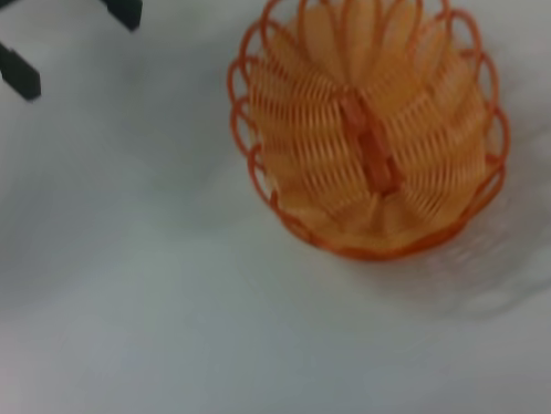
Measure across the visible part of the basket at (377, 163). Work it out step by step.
True span ≈ 14.7 cm
Edge pixels: (243, 154), (497, 74)
Span in pixels = √((497 − 243)² + (154 − 74)²) = 266 px
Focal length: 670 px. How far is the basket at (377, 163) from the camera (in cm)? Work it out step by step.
Depth = focal length × true span ÷ span in pixels = 670 × 14.7 ÷ 266 = 37.0 cm
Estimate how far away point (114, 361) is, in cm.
36.3
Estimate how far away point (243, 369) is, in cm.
34.0
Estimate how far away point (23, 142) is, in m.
0.462
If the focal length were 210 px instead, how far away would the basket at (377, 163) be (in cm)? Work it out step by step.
Depth = focal length × true span ÷ span in pixels = 210 × 14.7 ÷ 266 = 11.6 cm
